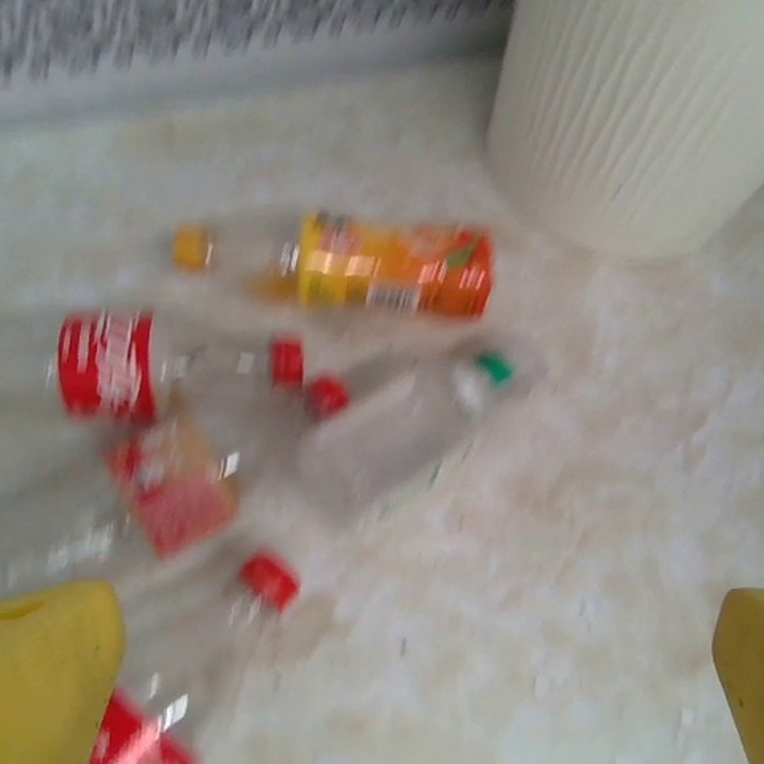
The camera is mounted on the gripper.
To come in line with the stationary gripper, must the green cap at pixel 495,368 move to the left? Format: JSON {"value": true}
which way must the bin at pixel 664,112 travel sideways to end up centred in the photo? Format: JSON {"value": "left"}
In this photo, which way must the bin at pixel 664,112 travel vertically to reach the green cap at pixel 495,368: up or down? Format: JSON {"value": "down"}
